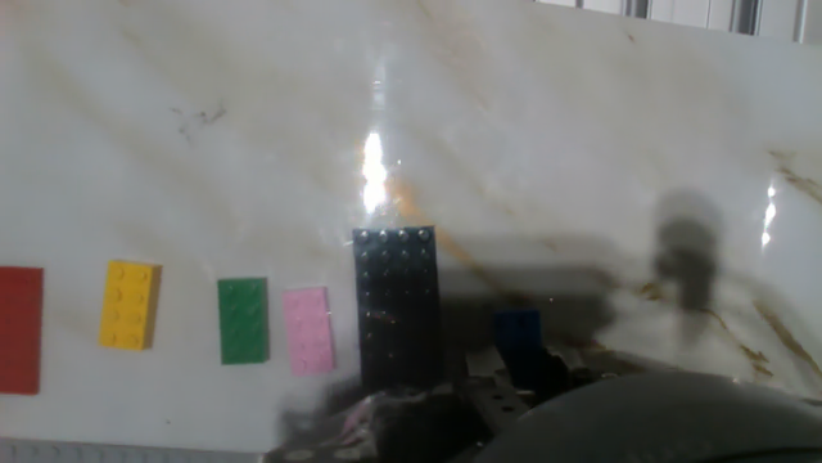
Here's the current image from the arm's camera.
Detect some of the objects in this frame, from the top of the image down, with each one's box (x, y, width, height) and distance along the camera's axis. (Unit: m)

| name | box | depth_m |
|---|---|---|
| black lego brick | [353, 226, 90, 166] | 0.226 |
| yellow lego brick | [99, 261, 63, 89] | 0.214 |
| red lego brick | [0, 268, 44, 127] | 0.217 |
| green lego brick | [218, 278, 50, 87] | 0.218 |
| pink lego brick | [283, 287, 51, 89] | 0.219 |

